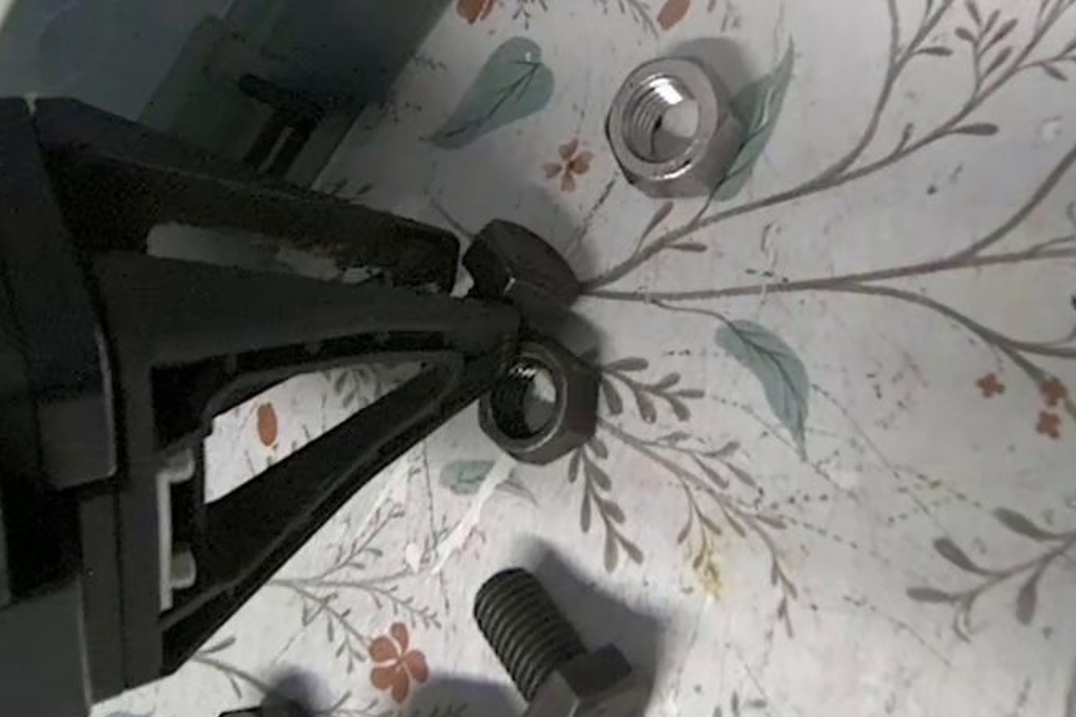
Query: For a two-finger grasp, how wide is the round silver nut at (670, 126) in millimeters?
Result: 25 millimetres
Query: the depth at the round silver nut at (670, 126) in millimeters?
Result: 220 millimetres
